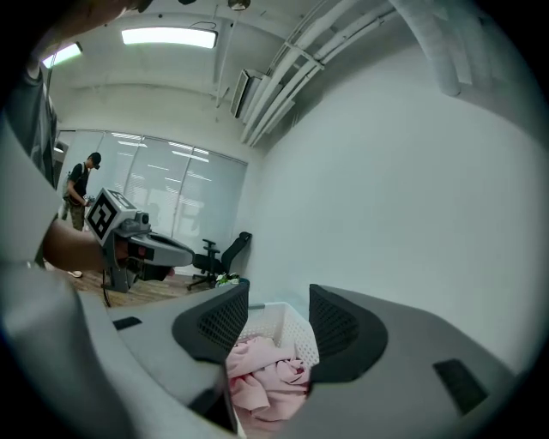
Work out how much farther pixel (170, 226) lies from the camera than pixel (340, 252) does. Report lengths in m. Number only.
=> 1.213
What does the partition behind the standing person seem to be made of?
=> Glass panels
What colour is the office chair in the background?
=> The office chair is black.
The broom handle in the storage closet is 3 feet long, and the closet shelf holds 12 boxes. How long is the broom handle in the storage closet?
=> The broom handle is 3 feet long.
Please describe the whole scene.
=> A gripper's two dark jaws are in the foreground, with a basket holding soft fabric between them. On the left, another hand-held device with a black-and-white marker is visible, and a person in a cap stands farther back. The room has pale walls, ceiling lights, exposed pipes and an office chair.
